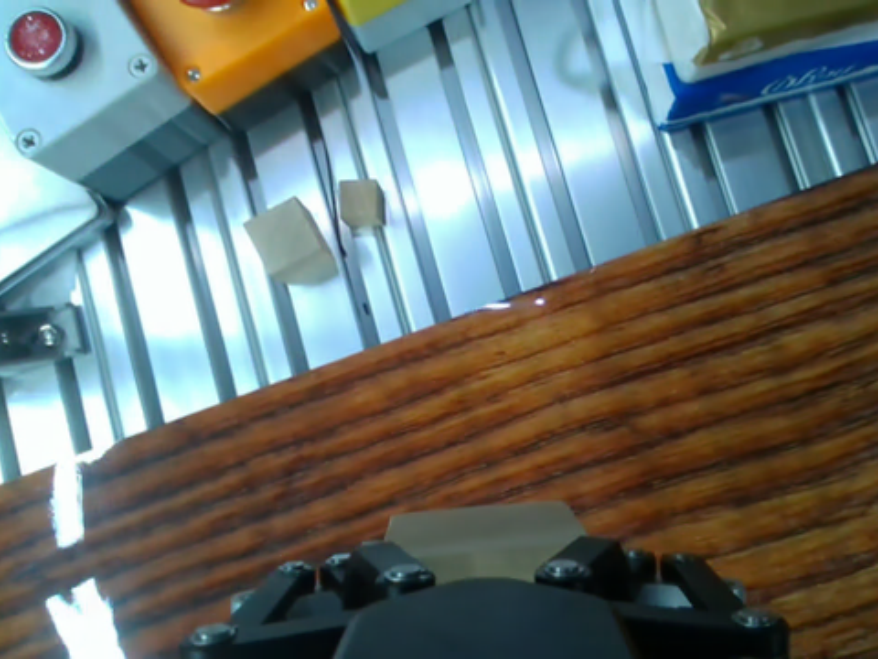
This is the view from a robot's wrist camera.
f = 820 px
How about the block at pixel <284, 231>, does it exceed 6 cm across?

nope

